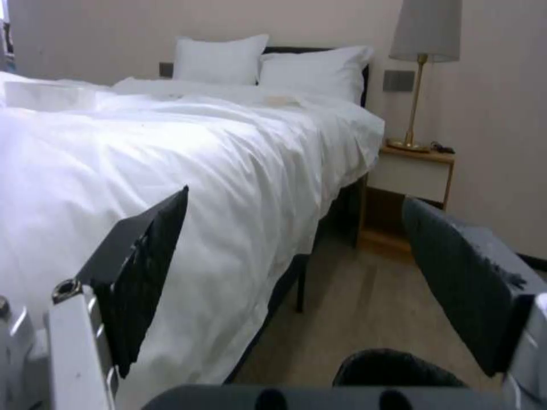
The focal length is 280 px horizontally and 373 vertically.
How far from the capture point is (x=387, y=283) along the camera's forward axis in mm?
1282

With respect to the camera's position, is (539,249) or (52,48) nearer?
(539,249)

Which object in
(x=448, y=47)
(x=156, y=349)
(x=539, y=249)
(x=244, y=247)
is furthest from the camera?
(x=539, y=249)

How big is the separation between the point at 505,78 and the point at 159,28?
2403 mm

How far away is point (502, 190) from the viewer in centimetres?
153.8

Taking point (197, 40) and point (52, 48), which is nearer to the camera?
point (197, 40)

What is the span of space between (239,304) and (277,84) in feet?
5.078

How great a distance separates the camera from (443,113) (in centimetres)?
161.9

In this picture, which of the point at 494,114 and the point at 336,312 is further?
the point at 494,114

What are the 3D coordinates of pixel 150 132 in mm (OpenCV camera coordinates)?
(-136, -57, 307)

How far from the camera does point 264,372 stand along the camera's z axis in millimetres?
817

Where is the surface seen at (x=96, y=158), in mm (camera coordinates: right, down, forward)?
(-149, -27, 233)

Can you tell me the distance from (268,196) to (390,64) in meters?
1.585

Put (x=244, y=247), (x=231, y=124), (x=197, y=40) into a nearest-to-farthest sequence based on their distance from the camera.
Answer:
1. (x=244, y=247)
2. (x=231, y=124)
3. (x=197, y=40)

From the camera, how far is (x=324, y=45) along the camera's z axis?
1.818 m

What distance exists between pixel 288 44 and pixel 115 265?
6.592ft

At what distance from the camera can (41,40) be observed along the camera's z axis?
9.354 feet

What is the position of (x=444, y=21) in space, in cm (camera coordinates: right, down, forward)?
(79.3, -62.4, 127.7)

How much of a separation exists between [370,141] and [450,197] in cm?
80.2

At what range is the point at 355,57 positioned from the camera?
1.667 metres

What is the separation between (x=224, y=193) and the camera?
1.083 ft

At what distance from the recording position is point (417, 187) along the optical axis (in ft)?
4.503

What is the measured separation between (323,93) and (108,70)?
7.089 feet
